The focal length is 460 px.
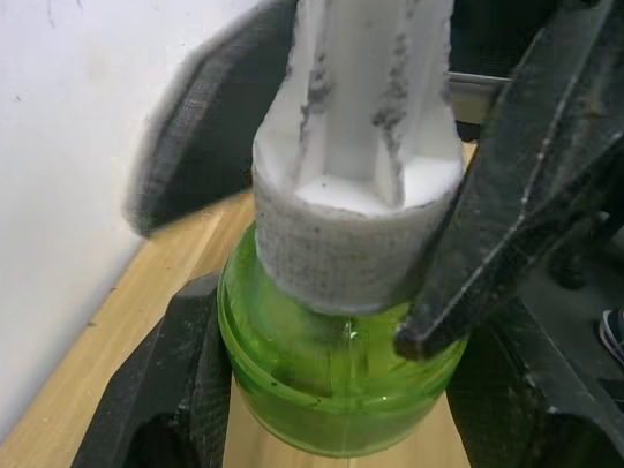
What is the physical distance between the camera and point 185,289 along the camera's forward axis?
0.07m

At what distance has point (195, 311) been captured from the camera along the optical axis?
2.75 inches

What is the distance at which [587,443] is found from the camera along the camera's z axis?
5.5 cm

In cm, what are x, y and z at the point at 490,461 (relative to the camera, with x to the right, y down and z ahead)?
(2.6, 3.3, 6.6)

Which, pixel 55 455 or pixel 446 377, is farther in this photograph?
pixel 55 455

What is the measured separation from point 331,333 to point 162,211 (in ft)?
0.10

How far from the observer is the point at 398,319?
60 mm

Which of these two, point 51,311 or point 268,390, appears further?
point 51,311

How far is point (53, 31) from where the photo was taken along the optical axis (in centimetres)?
26.9

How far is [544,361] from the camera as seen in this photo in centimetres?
6.1

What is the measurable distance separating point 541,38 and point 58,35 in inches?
11.62

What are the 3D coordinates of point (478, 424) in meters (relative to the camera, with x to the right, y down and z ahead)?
(0.026, 0.029, 0.070)

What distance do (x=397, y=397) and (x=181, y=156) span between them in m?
0.05

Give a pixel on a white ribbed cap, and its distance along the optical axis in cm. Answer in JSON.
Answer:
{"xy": [359, 145], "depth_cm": 5.1}

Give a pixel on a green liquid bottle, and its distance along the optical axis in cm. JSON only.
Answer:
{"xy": [330, 376], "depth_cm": 6.1}

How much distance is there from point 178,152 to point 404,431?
0.06 metres

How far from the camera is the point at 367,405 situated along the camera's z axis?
0.06 m

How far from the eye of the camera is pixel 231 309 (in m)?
0.07

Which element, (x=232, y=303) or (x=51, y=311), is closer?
(x=232, y=303)
